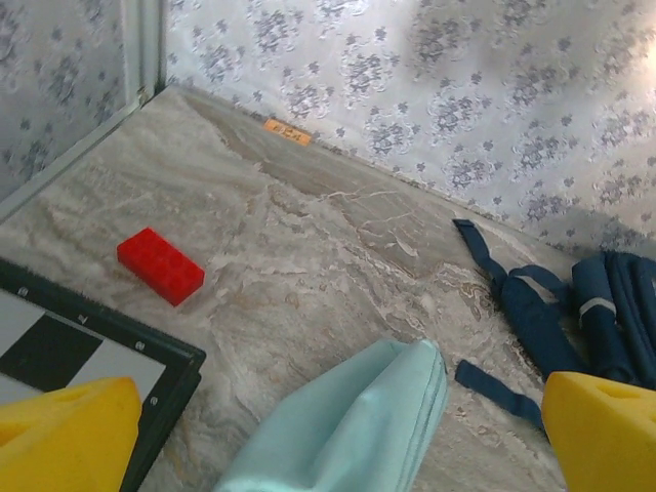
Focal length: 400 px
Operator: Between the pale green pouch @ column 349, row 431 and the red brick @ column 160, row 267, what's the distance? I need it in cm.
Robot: 18.8cm
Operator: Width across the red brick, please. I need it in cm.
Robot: 3.6cm
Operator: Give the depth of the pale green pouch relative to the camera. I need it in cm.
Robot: 24.5cm
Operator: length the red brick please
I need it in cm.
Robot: 6.8cm
